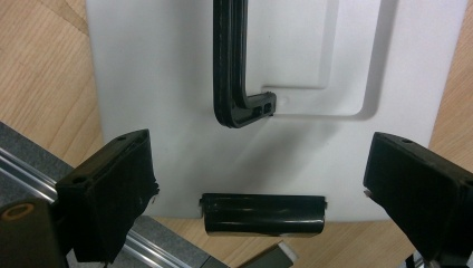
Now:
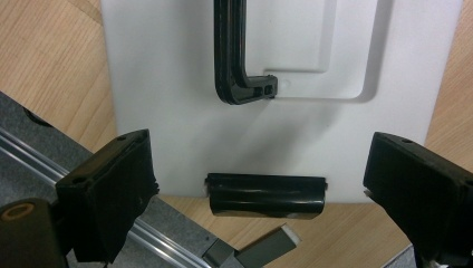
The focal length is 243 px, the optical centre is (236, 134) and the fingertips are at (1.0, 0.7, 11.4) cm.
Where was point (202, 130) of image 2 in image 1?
[197, 148]
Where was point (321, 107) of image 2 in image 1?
[321, 125]
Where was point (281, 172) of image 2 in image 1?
[279, 191]
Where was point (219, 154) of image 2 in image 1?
[214, 173]
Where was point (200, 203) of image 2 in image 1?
[192, 223]
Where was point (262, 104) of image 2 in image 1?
[261, 122]
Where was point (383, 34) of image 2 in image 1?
[384, 50]
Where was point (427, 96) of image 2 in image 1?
[428, 113]
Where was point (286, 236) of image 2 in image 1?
[283, 253]
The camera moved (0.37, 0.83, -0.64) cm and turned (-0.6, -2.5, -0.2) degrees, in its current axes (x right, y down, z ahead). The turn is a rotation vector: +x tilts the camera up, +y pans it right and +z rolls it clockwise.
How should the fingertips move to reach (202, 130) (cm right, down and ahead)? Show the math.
Match in image 1: (197, 148)
Lens distortion: small
Corrected for the turn = (197, 148) rotated by (0.6, 2.5, 0.2) degrees = (208, 145)
Shift in y = 145 - 130 = 15 px
Pixels from centre = 145 - 134 = 11 px
Depth = (focal length * move down - pixels from centre * move ahead) / shift = (243 * 0.83 - 11 * (-0.64)) / 15 = (201.69 - (-7.04)) / 15 = 208.73 / 15 = 13.9 cm
Right of the camera = (x - centre x) * depth / focal length = (202 - 236) * 13.9 / 243 = -1.9 cm
Down from the camera = (y - centre y) * depth / focal length = (130 - 134) * 13.9 / 243 = -0.2 cm
From the fingertips = (right, down, depth) - fingertips = (-1.9, -0.2, 13.9) - (1.0, 0.7, 11.4) = (-2.9, -0.9, 2.5) cm
If I closed now, would that point be between the fingertips? no
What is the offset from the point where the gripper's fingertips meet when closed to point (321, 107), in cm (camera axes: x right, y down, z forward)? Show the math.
Match in image 1: (321, 125)
Lens distortion: small
Corrected for the turn = (321, 125) rotated by (0.6, 2.5, 0.2) degrees = (333, 123)
Shift in y = 123 - 107 = 16 px
Pixels from centre = 123 - 134 = -11 px
Depth = (focal length * move down - pixels from centre * move ahead) / shift = (243 * 0.83 - (-11) * (-0.64)) / 16 = (201.69 - 7.04) / 16 = 194.65 / 16 = 12.2 cm
Right of the camera = (x - centre x) * depth / focal length = (321 - 236) * 12.2 / 243 = 4.3 cm
Down from the camera = (y - centre y) * depth / focal length = (107 - 134) * 12.2 / 243 = -1.4 cm
From the fingertips = (right, down, depth) - fingertips = (4.3, -1.4, 12.2) - (1.0, 0.7, 11.4) = (3.3, -2.1, 0.8) cm
If I closed now, would that point be between the fingertips? maybe
